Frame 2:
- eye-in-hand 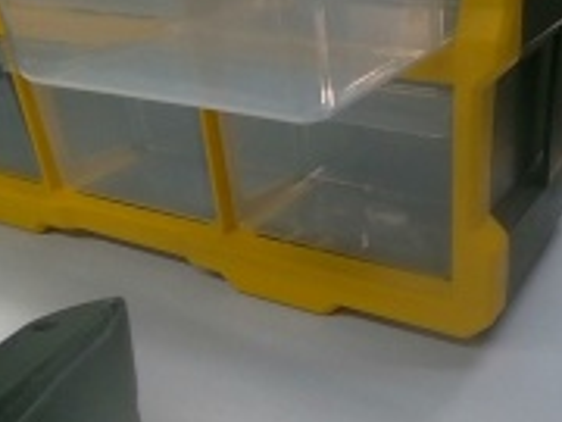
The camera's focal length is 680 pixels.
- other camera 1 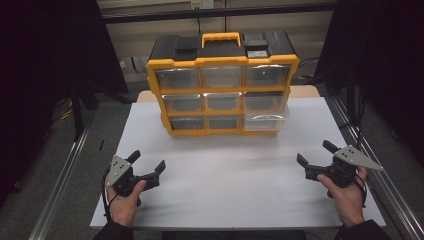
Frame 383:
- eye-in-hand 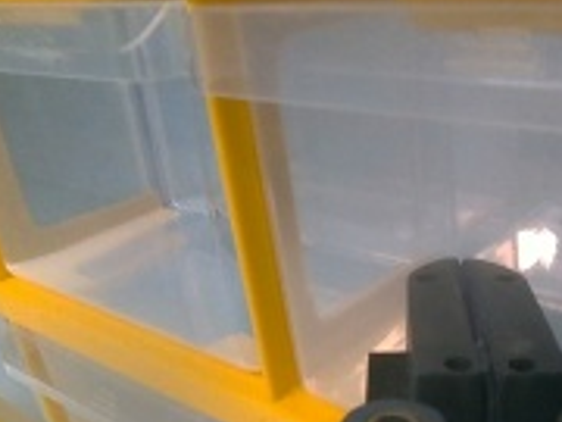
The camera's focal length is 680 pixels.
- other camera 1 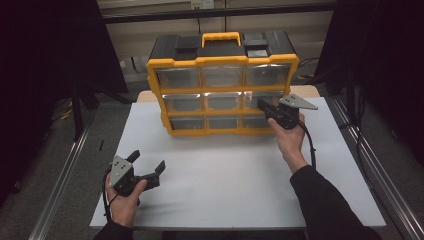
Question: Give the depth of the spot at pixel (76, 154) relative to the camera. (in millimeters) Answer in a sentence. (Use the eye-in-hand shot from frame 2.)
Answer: The spot at pixel (76, 154) appears at a camera distance of 385 mm.

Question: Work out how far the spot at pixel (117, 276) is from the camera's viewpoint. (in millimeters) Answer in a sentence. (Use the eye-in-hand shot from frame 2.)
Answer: The range from the camera to the spot at pixel (117, 276) is 356 mm.

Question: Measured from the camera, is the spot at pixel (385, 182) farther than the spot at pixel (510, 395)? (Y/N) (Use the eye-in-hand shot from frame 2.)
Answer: Y

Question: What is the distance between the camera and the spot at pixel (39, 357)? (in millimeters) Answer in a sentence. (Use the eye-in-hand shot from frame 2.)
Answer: The spot at pixel (39, 357) sits 79 mm from the camera.

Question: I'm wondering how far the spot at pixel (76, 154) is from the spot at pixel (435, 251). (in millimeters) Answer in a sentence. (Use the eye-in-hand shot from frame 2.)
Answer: From the spot at pixel (435, 251) to the spot at pixel (76, 154) it is 209 mm.

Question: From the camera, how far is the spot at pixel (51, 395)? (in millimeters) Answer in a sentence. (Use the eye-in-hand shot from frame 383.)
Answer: The spot at pixel (51, 395) lies at roughly 212 mm from the camera.

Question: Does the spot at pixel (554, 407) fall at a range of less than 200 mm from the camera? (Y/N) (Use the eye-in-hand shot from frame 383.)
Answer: Y

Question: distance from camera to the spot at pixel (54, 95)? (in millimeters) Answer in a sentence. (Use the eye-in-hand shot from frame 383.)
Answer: Seen from the camera, the spot at pixel (54, 95) lies at a depth of 188 mm.

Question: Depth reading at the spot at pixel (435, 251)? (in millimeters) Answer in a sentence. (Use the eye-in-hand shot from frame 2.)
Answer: The photo places the spot at pixel (435, 251) at a depth of 268 mm.

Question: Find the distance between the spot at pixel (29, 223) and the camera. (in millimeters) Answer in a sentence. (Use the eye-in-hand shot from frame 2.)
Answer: Relative to the camera, the spot at pixel (29, 223) sits at a depth of 409 mm.

